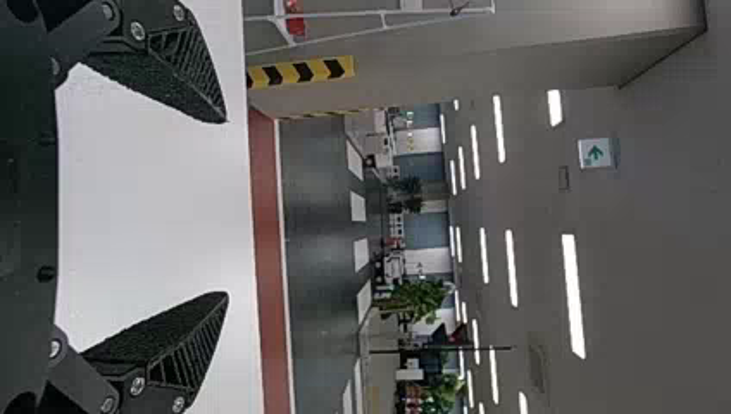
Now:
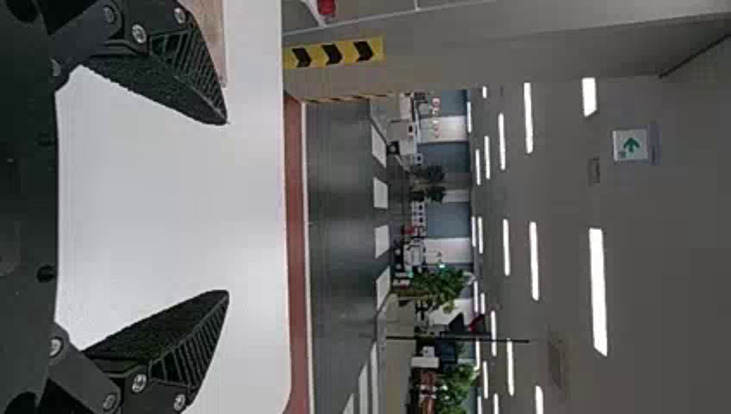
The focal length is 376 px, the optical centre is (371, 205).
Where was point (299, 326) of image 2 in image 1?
[278, 346]
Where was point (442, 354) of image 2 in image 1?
[426, 365]
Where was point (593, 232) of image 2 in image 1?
[566, 237]
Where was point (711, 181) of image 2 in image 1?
[669, 186]
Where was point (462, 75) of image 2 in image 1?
[432, 89]
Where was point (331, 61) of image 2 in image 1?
[303, 78]
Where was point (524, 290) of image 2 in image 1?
[504, 297]
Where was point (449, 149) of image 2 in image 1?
[424, 160]
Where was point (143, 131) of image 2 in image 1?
[94, 166]
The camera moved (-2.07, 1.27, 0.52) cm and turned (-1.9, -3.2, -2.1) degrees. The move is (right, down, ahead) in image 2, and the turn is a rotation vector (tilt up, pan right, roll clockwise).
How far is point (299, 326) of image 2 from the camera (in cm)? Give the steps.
In image 1: (278, 346)
Lens distortion: small
Without the rotation = (278, 346) rotated by (1.9, 3.2, 2.1) degrees = (296, 327)
Shift in x = 296 - 299 = -3 px, too small to triangulate
Estimated depth ~ 296.2 cm
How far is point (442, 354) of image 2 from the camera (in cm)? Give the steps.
In image 1: (426, 365)
Lens distortion: small
Without the rotation = (426, 365) rotated by (1.9, 3.2, 2.1) degrees = (441, 354)
Shift in x = 441 - 442 = -1 px, too small to triangulate
Estimated depth ~ 1145.5 cm
